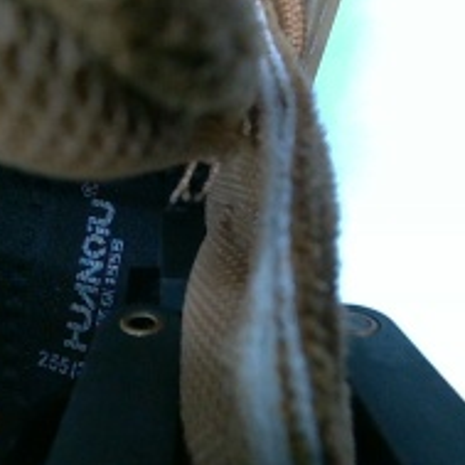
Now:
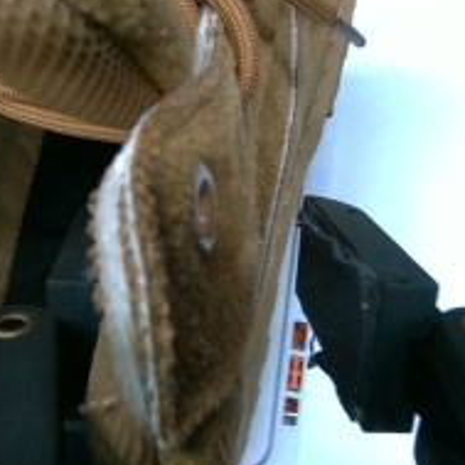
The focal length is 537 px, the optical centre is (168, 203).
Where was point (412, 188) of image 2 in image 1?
out of view
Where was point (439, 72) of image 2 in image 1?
out of view
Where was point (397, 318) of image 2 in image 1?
moved
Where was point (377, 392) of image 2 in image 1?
moved
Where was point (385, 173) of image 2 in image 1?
out of view
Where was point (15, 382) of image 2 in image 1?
on the gripper
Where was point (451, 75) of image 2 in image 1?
out of view
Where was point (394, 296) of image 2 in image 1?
moved
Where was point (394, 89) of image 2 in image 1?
out of view
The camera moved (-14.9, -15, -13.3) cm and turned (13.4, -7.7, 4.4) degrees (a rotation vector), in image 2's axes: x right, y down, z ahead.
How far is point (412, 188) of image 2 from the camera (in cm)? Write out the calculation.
In image 1: out of view, so can't triangulate
Depth ≈ 34.1 cm
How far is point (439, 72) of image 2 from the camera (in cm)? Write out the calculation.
In image 1: out of view, so can't triangulate
Depth ≈ 34.1 cm
